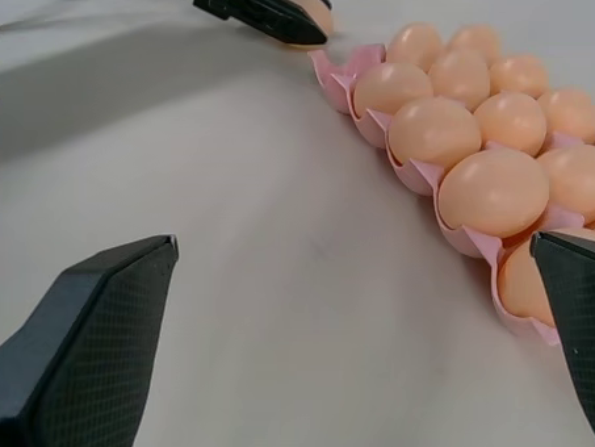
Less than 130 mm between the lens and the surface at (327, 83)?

No

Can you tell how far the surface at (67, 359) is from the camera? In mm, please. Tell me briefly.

The depth is 63 mm.

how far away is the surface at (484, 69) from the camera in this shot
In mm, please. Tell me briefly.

Depth: 293 mm.

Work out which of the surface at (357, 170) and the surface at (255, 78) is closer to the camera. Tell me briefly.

The nearer one is the surface at (357, 170).

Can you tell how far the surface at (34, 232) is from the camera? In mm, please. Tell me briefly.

About 235 mm.

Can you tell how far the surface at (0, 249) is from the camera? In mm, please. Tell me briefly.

I'd estimate 225 mm.

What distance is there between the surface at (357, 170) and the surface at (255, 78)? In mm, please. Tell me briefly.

roughly 113 mm

